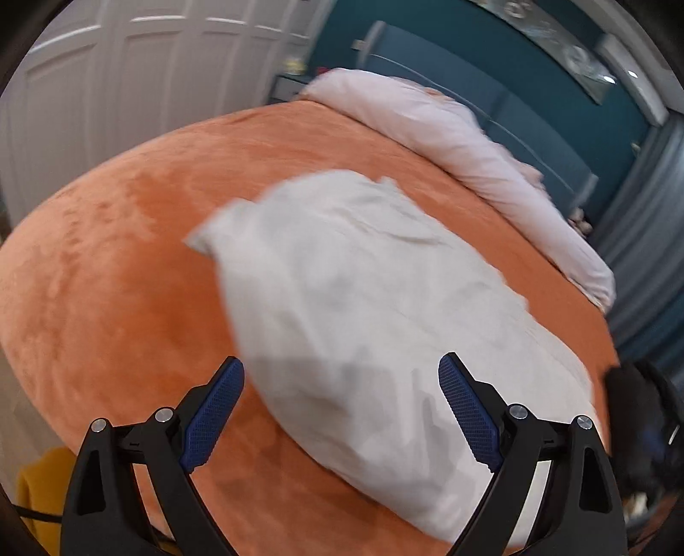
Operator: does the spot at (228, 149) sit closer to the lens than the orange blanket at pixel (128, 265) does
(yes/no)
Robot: No
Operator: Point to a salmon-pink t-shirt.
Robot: I don't see a salmon-pink t-shirt.
